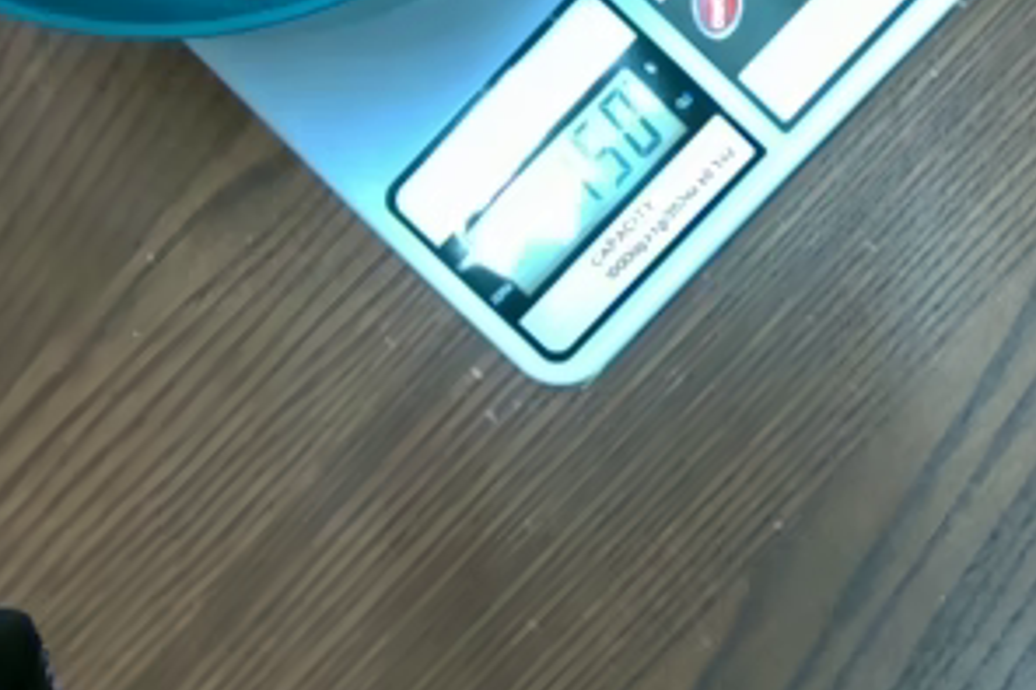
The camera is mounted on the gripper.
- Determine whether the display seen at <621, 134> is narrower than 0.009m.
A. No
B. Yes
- A. No
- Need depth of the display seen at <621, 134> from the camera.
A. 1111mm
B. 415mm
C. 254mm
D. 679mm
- C. 254mm
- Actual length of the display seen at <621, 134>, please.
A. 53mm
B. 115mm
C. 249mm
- A. 53mm
